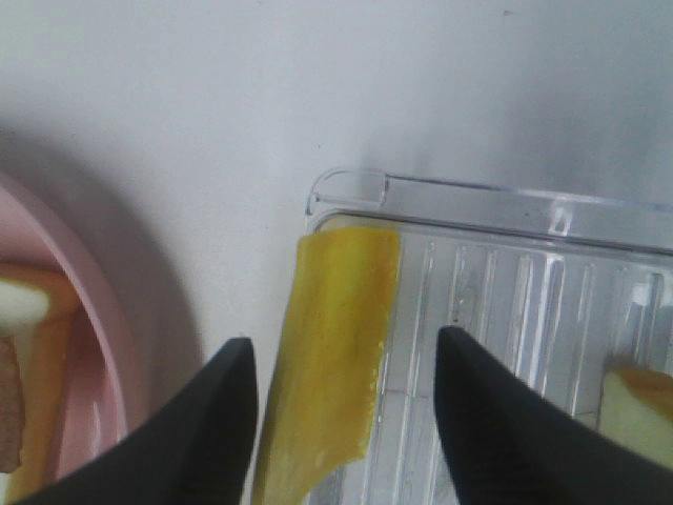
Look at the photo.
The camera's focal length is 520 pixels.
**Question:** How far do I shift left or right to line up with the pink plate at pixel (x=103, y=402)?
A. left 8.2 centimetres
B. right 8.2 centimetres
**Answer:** A

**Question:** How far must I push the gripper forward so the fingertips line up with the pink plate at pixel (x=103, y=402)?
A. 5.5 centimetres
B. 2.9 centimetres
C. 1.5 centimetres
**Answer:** A

